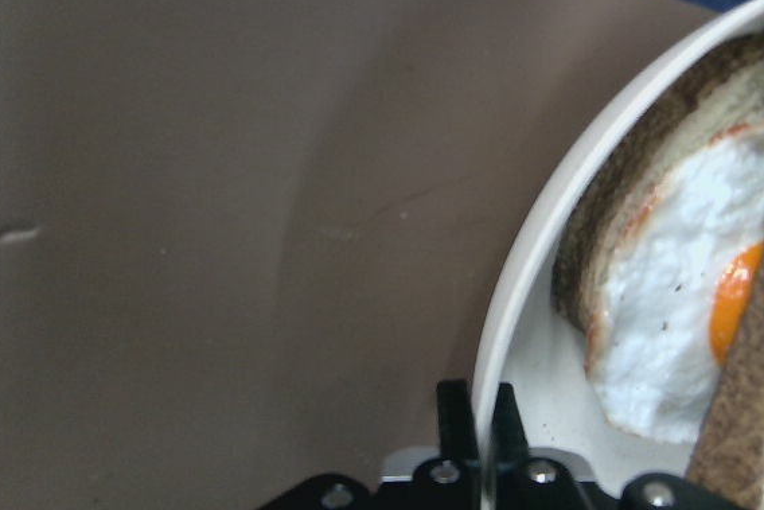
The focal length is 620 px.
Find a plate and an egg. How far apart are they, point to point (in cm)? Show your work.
Plate: pixel (530, 349), depth ≈ 16.6 cm
Egg: pixel (685, 259), depth ≈ 15.2 cm
Gap across the image ≈ 4.4 cm
Depth gap = 16.6 - 15.2 = 1.4 cm
Straight-line distance = √(gap across the image² + depth gap²) = √(4.4² + 1.4²) = 4.6 cm
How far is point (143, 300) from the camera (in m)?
0.133
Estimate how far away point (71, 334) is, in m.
0.128
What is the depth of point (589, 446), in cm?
19.0
